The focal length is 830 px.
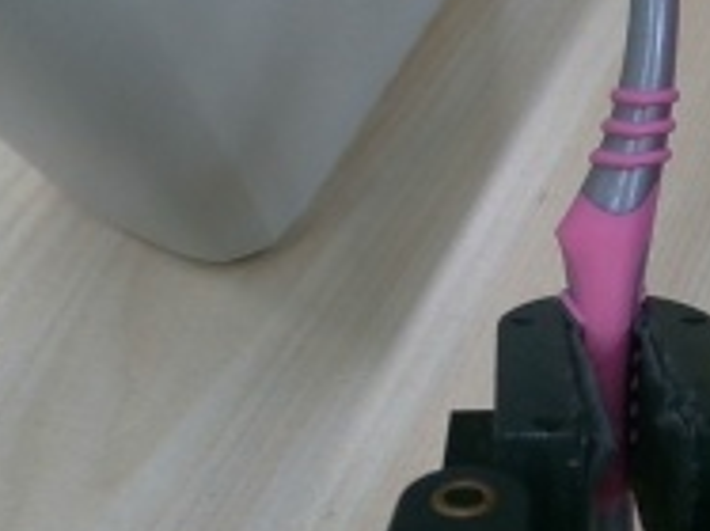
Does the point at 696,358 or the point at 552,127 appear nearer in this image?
the point at 696,358

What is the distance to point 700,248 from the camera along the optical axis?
7.54 inches

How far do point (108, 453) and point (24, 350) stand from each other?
0.108 feet

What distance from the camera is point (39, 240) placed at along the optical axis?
0.22m

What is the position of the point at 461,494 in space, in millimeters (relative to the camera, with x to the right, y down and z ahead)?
(9, 20, 70)

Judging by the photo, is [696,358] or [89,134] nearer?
[696,358]

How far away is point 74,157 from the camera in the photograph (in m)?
0.17

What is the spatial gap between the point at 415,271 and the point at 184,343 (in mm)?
56

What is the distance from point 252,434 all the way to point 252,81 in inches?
3.10

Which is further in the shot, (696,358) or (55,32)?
(55,32)

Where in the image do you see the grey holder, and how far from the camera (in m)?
[165,24], 0.136 m

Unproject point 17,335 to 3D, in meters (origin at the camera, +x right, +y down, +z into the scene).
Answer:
(-0.076, 0.017, 0.212)

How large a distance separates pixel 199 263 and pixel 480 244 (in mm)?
68

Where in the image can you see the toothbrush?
[624,210]

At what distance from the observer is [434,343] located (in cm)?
19.4

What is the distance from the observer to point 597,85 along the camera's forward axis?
214mm

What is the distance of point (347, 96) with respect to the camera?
0.654 feet

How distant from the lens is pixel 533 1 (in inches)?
8.93

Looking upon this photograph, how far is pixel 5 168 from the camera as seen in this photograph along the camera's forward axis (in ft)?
0.76
